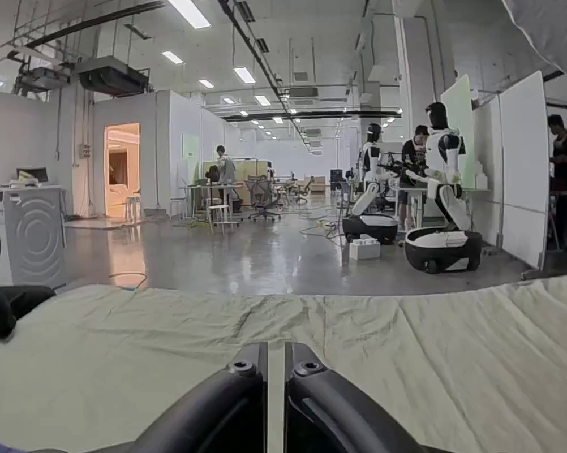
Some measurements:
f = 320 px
Relative to the spot at pixel (x=518, y=284), the spot at pixel (x=44, y=166) is further back by 5.09 metres.
How much farther the spot at pixel (x=480, y=262) is than the spot at pixel (x=63, y=343) from the camera: 2.23 metres.
The spot at pixel (x=147, y=32) and the spot at pixel (x=480, y=262) sit about 7.57 metres from each other.
Taking depth into account, the spot at pixel (x=518, y=284) and the spot at pixel (x=63, y=343) are 1.39 metres apart.
The spot at pixel (x=464, y=90) sits 3.41 metres from the camera.
In camera coordinates, the spot at pixel (x=147, y=32) has a depth of 5.96 metres.
The photo places the spot at pixel (x=21, y=55) at a depth of 4.63 metres.
